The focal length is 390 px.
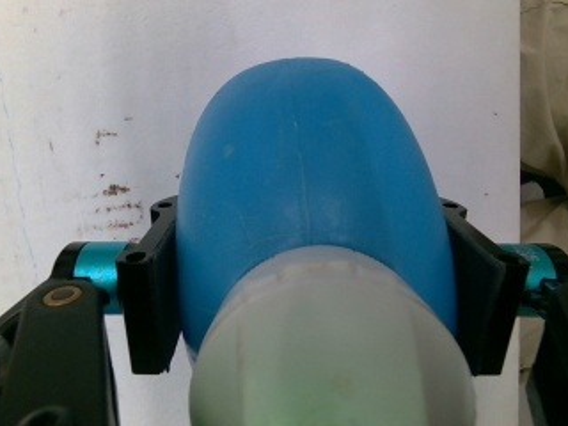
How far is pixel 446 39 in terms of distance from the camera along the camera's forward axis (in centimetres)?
21.3

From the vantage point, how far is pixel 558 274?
0.275ft

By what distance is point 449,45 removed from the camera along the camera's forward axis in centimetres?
21.4

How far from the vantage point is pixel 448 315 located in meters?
0.085

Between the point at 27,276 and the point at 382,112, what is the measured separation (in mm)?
245

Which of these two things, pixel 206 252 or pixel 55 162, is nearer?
pixel 206 252

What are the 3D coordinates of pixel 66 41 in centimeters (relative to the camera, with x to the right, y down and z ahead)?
(-12.7, -10.0, 21.7)

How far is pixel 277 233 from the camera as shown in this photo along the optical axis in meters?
0.077

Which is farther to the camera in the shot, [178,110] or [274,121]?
[178,110]

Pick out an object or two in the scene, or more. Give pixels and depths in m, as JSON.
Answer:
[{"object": "blue bottle", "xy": [311, 194], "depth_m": 0.079}]

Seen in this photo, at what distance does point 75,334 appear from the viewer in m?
0.059

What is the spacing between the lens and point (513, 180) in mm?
222

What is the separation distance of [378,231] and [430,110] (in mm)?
166

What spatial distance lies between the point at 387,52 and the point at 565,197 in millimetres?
296

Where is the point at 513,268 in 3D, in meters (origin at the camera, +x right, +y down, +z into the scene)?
(0.045, 0.011, 0.077)

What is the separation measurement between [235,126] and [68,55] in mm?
187

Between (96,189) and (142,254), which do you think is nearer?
(142,254)

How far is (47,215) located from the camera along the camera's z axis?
0.759 feet
